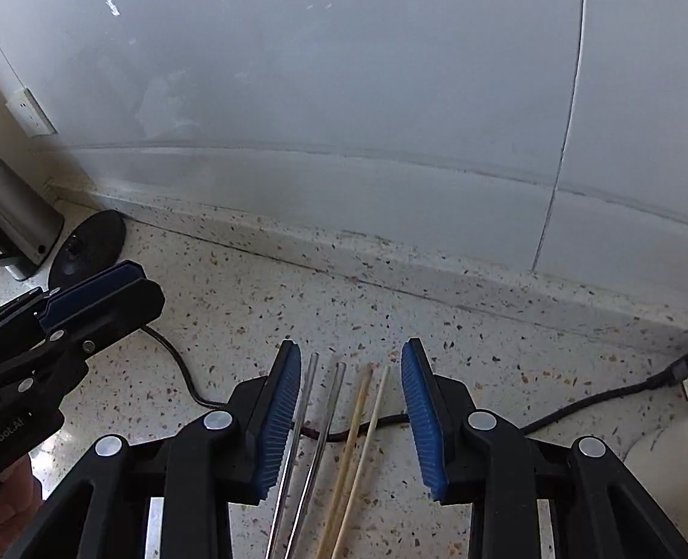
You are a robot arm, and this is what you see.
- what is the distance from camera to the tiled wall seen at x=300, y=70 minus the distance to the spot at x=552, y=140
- 2.9 cm
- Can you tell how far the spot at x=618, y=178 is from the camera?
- 14.5 cm
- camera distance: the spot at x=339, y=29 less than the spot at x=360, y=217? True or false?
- True
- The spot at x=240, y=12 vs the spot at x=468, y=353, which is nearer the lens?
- The spot at x=240, y=12
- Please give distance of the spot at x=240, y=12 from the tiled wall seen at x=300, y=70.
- 4.8 cm
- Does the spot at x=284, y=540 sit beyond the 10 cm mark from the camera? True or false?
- True
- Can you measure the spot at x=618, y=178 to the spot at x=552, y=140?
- 4.2 cm
